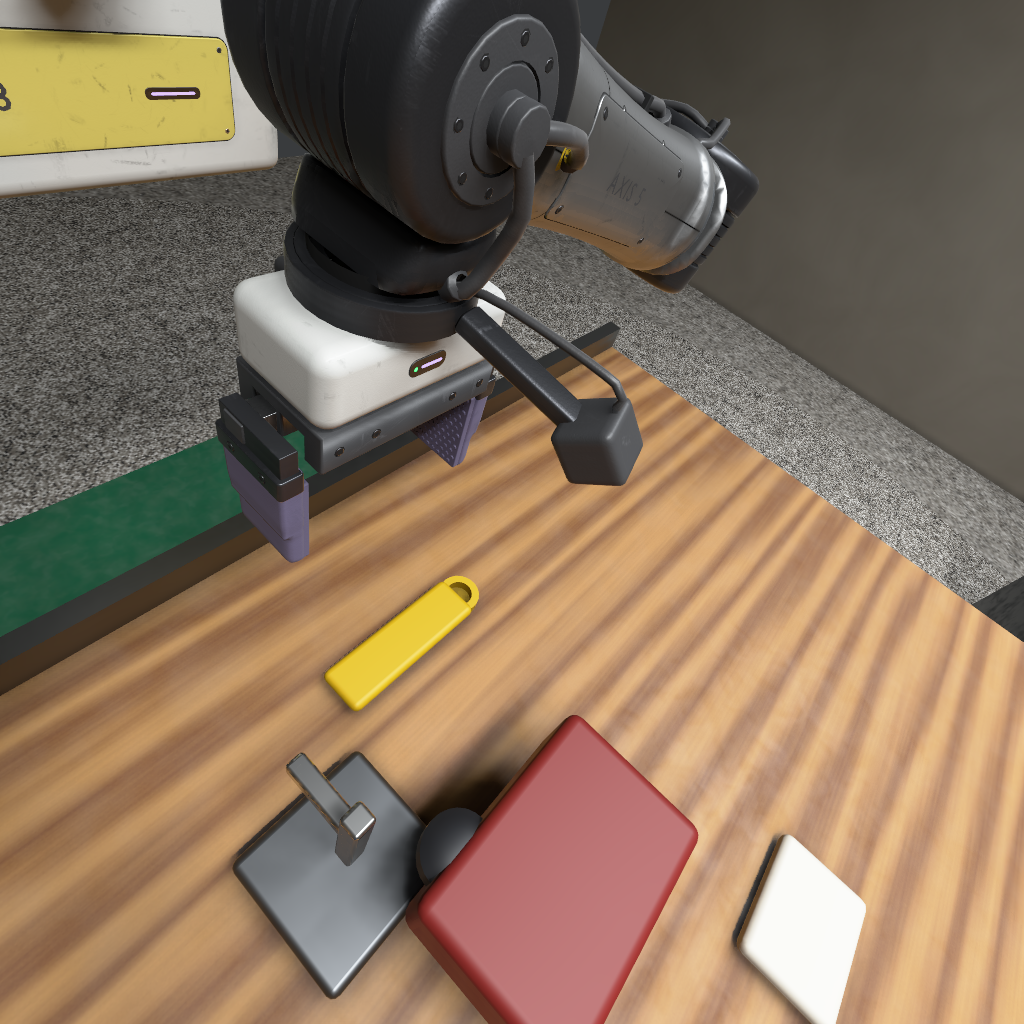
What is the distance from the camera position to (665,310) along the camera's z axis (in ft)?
10.103

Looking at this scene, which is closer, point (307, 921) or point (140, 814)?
point (307, 921)

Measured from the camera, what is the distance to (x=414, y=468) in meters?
0.726

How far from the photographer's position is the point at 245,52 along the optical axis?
0.148m

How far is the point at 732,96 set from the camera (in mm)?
2784

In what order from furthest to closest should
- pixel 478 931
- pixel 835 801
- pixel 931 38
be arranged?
pixel 931 38
pixel 835 801
pixel 478 931

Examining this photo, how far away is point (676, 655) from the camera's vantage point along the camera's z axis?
655 millimetres

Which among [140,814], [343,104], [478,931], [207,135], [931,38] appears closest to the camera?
[343,104]

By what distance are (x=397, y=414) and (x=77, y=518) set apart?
1.641 meters

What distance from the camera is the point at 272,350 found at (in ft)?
0.625

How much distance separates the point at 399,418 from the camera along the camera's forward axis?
22.9cm

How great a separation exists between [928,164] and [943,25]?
483 millimetres

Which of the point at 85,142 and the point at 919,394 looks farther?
the point at 919,394

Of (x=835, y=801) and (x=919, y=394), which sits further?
(x=919, y=394)

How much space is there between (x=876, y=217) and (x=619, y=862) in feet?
10.644

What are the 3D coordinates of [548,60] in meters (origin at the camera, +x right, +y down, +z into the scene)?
(0.009, -0.117, 0.146)

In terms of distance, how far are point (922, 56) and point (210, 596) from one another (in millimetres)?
3299

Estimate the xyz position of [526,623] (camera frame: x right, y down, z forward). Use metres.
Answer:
(0.016, 0.125, 0.629)

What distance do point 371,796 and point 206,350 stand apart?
195.7cm

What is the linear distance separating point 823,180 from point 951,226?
0.600 metres

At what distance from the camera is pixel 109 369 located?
1805 mm

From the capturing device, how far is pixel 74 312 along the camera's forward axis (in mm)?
1916

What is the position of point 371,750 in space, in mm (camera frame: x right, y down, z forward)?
(-127, 215, 505)
